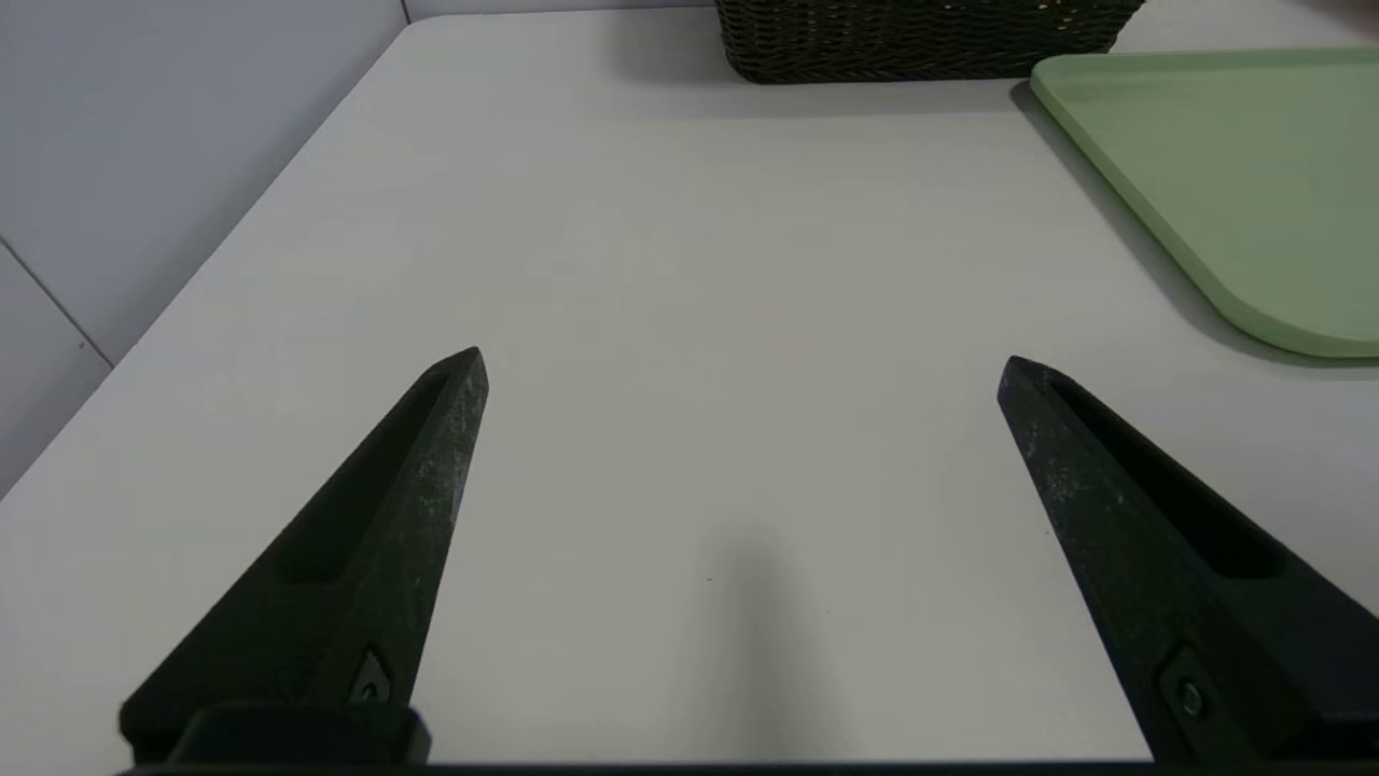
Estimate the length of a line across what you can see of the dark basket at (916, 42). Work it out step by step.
Physical size ≈ 23.5 cm
Edge pixels: (723, 42), (1114, 42)
Apparent size = 1114 - 723 = 391 px
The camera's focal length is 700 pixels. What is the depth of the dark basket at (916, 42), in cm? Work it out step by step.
Distance = focal length × physical size / apparent size = 700 × 23.5 / 391 = 42.1 cm
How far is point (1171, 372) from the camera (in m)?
0.244
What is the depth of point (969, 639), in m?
0.178
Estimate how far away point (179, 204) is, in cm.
31.9
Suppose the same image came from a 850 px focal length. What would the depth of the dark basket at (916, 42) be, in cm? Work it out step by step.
Distance = focal length × physical size / apparent size = 850 × 23.5 / 391 = 51.1 cm
